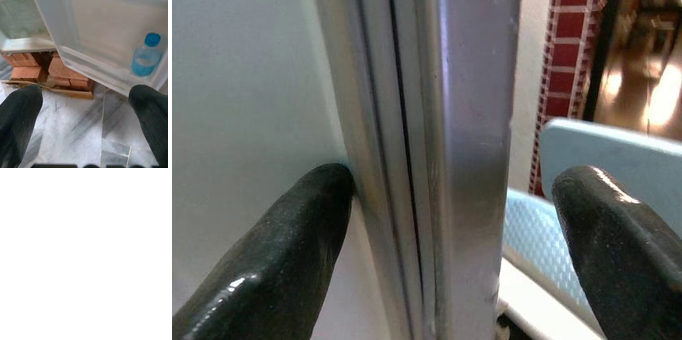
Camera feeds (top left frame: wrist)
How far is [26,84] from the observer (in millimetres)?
911

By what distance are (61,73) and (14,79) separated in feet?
1.275

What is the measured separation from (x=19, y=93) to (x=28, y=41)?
802 millimetres

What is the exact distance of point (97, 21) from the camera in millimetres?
390

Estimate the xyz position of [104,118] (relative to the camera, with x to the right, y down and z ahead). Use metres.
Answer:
(0.107, 0.184, 0.769)

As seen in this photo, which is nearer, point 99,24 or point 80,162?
point 99,24

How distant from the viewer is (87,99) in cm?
83.0

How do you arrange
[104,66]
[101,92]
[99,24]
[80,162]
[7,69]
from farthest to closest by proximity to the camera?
[7,69]
[101,92]
[80,162]
[104,66]
[99,24]

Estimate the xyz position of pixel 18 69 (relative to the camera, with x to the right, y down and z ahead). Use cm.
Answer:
(-44.0, -9.7, 93.1)

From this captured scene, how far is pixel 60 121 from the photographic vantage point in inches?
31.54

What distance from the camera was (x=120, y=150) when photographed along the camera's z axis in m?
0.686

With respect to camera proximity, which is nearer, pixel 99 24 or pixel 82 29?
pixel 99 24

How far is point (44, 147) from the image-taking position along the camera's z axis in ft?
2.451

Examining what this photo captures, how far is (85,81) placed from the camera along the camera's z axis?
0.746 metres

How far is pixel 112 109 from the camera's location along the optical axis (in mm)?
783

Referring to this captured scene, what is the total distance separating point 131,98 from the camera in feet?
0.332

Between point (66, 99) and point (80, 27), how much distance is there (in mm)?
492

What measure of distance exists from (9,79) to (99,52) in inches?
30.36

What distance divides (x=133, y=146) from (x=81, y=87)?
392 mm

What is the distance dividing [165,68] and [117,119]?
1.679ft

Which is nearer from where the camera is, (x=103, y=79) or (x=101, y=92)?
(x=103, y=79)

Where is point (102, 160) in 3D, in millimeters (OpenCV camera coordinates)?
(87, 363, 678)

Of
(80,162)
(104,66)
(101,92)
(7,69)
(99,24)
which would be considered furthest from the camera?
(7,69)
